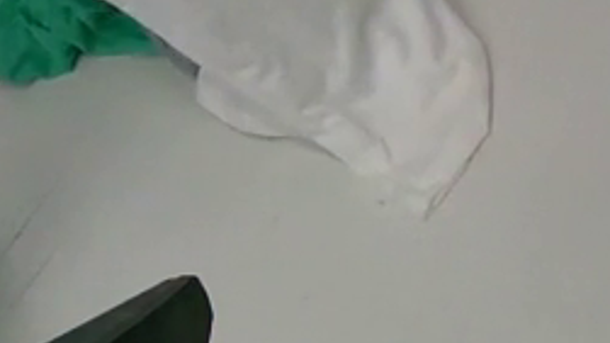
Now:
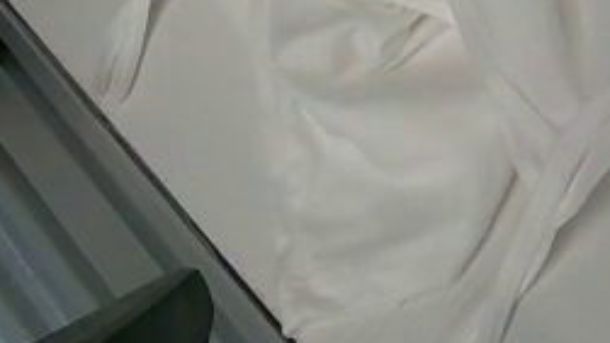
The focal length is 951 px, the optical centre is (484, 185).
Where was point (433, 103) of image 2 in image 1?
out of view
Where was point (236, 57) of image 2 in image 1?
out of view
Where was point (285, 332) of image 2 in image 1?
out of view
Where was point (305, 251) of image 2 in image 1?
out of view
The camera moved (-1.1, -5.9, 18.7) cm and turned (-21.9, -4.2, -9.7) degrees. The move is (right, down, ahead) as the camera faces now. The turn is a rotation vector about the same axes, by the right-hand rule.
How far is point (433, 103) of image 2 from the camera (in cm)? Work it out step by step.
Match in image 1: out of view, so can't triangulate
Depth by eye ≈ 32.6 cm
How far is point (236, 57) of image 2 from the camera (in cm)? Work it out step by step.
Match in image 1: out of view, so can't triangulate
Depth by eye ≈ 36.5 cm
